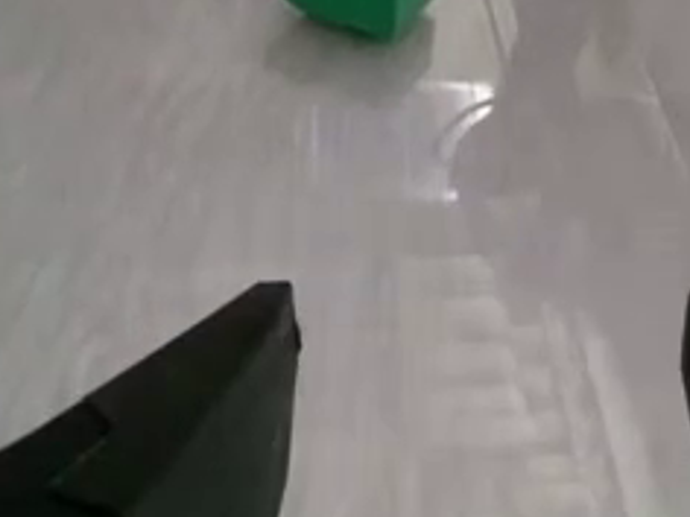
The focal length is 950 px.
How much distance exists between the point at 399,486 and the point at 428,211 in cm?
7.6

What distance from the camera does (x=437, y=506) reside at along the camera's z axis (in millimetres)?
181

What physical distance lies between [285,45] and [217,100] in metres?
0.034

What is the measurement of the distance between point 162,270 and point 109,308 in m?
0.015

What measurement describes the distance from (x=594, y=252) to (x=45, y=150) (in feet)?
0.466

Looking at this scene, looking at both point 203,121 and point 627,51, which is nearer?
point 203,121

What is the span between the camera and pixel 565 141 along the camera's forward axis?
0.255 meters

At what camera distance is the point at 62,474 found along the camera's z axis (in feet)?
0.213

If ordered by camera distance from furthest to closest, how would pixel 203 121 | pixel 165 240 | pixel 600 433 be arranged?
pixel 203 121 → pixel 165 240 → pixel 600 433

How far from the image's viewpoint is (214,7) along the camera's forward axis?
299 millimetres

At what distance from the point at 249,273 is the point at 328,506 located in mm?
61

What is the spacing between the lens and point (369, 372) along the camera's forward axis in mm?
202

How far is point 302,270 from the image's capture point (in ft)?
0.727

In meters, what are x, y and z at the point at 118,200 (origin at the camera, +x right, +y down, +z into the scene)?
(-0.055, -0.015, 0.237)

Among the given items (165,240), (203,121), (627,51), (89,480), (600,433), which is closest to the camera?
(89,480)

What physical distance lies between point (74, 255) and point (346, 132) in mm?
78

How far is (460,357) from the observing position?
0.672ft

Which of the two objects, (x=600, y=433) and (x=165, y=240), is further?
(x=165, y=240)

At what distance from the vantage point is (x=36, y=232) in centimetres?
22.9

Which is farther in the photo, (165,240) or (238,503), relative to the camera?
(165,240)

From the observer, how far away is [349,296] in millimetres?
217

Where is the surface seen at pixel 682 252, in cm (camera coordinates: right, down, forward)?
(8.2, -0.2, 22.7)

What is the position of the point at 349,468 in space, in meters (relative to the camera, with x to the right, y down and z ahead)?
(0.001, 0.040, 0.187)
